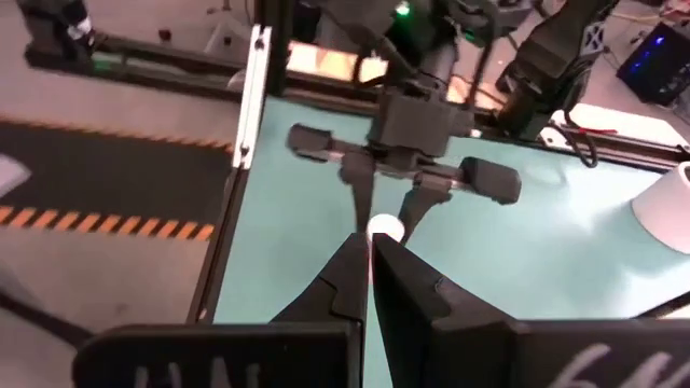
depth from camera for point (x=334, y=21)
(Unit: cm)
22.7 centimeters
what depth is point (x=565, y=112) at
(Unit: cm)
46.7 centimeters
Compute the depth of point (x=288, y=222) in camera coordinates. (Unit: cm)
33.8 centimeters
